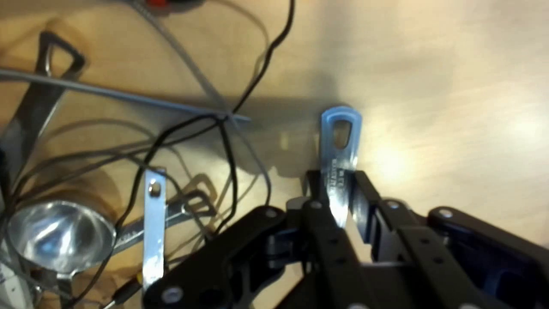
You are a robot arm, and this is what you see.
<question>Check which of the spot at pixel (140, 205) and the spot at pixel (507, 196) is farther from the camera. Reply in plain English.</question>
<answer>As for the spot at pixel (140, 205) and the spot at pixel (507, 196), the farther away is the spot at pixel (507, 196).</answer>
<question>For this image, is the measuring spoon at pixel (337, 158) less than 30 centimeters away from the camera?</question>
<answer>yes</answer>
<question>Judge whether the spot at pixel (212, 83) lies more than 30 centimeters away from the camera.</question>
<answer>no</answer>
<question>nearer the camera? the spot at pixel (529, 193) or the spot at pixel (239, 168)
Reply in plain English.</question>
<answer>Between the spot at pixel (529, 193) and the spot at pixel (239, 168), the one closer to the camera is the spot at pixel (239, 168).</answer>
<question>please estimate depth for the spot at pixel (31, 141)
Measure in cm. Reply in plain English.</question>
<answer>The spot at pixel (31, 141) lies at roughly 14.5 centimeters from the camera.</answer>
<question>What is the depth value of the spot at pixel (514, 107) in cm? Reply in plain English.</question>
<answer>The camera depth at the spot at pixel (514, 107) is 17.0 centimeters.</answer>
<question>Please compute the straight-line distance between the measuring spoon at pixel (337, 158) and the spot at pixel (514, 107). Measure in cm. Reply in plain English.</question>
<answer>The Euclidean distance from the measuring spoon at pixel (337, 158) to the spot at pixel (514, 107) measures 10.2 centimeters.</answer>
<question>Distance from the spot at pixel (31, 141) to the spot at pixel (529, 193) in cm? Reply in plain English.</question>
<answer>The spot at pixel (529, 193) and the spot at pixel (31, 141) are 27.4 centimeters apart.</answer>
